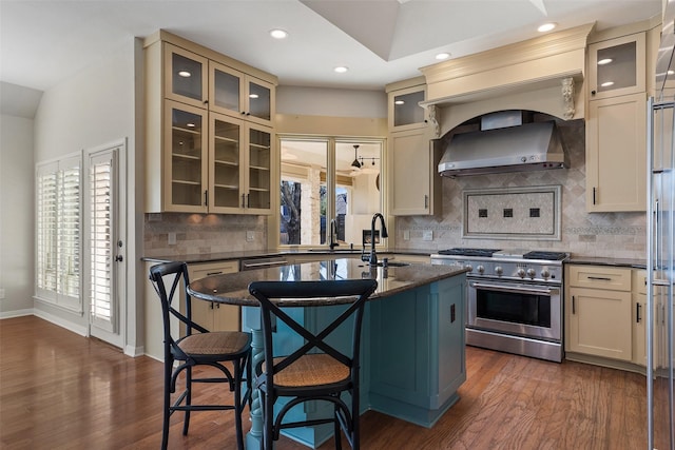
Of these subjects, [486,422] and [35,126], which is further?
[35,126]

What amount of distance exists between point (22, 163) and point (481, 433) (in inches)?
239

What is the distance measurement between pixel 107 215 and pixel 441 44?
3.54 meters

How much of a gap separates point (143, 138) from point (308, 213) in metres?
2.02

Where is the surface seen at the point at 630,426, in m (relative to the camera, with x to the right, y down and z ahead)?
(1.71, 1.18, 2.29)

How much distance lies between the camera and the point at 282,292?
1.35m

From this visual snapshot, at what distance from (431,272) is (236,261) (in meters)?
2.01

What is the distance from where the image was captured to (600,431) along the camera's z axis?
7.34 ft

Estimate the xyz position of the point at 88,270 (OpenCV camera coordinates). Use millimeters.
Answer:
(-2661, 484, 4184)

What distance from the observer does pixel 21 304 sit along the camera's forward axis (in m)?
5.14

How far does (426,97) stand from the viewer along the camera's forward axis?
423 cm

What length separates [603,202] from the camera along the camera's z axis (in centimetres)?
341

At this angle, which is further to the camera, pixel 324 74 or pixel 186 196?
pixel 324 74

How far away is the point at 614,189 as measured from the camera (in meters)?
3.36

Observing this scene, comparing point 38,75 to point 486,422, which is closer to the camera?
point 486,422

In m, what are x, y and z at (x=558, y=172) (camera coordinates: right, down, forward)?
(2.18, -0.52, 3.86)

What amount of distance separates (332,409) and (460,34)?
3193mm

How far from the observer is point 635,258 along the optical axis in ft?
11.2

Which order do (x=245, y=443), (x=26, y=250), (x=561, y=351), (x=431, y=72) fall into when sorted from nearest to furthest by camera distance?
(x=245, y=443) → (x=561, y=351) → (x=431, y=72) → (x=26, y=250)

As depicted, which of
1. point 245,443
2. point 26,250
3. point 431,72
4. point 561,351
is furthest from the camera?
point 26,250

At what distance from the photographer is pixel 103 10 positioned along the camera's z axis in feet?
10.0

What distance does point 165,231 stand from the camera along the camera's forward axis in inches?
147

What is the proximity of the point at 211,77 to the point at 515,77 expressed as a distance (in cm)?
287
